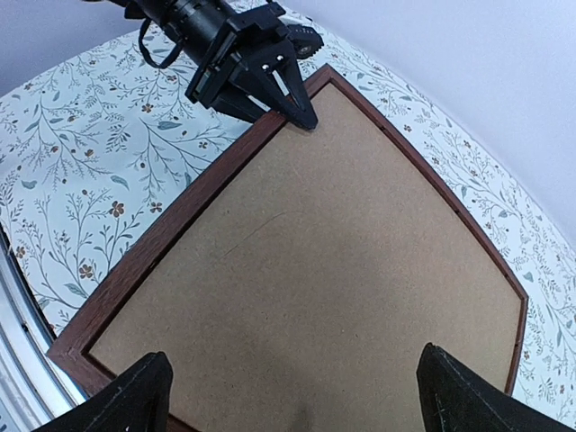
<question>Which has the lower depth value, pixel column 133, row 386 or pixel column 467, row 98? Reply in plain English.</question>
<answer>Pixel column 133, row 386 is closer.</answer>
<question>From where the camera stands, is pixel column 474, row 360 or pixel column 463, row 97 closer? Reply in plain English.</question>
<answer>Going with pixel column 474, row 360.</answer>
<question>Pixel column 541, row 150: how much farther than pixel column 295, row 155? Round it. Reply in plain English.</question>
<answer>The gap is 0.23 m.</answer>
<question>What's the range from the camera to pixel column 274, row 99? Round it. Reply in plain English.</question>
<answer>0.22 m or so.</answer>
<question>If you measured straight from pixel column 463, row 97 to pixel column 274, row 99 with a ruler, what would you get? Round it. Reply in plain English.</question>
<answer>They're about 0.50 m apart.</answer>
